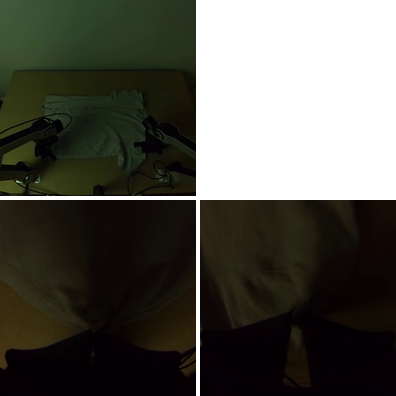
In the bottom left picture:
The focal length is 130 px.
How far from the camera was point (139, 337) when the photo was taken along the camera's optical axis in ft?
0.42

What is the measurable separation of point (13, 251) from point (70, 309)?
6.0cm

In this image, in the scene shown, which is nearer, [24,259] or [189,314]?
[24,259]

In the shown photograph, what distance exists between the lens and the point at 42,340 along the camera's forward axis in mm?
127

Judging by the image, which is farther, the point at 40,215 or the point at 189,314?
the point at 189,314

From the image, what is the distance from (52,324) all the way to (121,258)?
8.6 centimetres

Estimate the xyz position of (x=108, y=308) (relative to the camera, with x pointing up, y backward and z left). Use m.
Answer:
(-0.008, -0.092, -0.008)

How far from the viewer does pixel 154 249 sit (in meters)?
0.07

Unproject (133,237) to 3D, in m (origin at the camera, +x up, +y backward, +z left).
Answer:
(0.035, -0.064, -0.021)

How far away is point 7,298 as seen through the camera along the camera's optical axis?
95 mm

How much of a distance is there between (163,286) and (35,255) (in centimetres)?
8.9

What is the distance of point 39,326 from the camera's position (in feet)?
0.38

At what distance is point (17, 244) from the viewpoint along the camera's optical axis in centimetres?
6.3

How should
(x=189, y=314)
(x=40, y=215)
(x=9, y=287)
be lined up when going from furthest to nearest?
(x=189, y=314) > (x=9, y=287) > (x=40, y=215)

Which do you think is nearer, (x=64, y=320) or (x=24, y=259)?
(x=24, y=259)

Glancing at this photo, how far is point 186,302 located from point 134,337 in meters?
0.07

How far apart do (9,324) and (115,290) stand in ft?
0.40

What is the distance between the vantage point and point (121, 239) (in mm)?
65

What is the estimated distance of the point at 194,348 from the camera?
0.16 metres

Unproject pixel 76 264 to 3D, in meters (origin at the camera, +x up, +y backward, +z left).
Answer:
(0.020, -0.074, 0.013)

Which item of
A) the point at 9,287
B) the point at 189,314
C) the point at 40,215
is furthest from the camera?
the point at 189,314

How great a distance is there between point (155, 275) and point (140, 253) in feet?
0.06

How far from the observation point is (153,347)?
0.14 m
